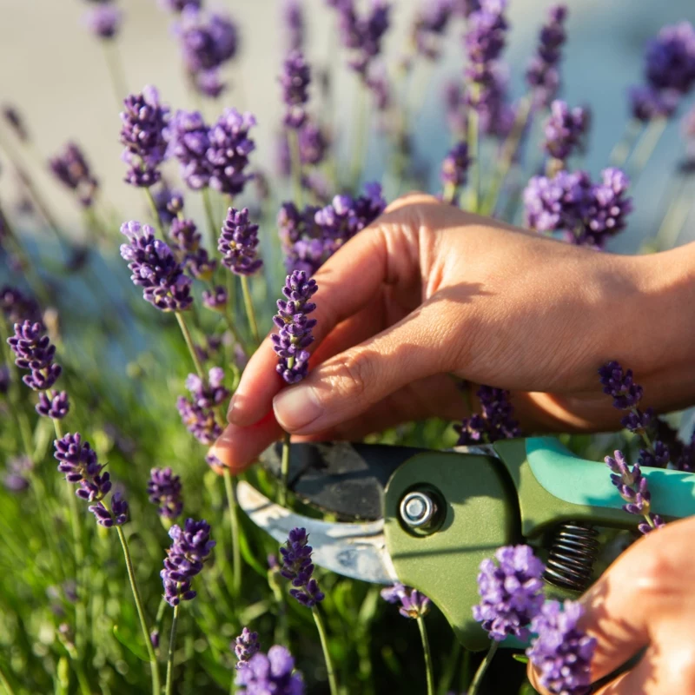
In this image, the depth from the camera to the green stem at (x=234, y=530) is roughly 34.4 cm.
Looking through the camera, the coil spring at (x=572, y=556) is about 30.7 cm away.
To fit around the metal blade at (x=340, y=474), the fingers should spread 2.1 cm.
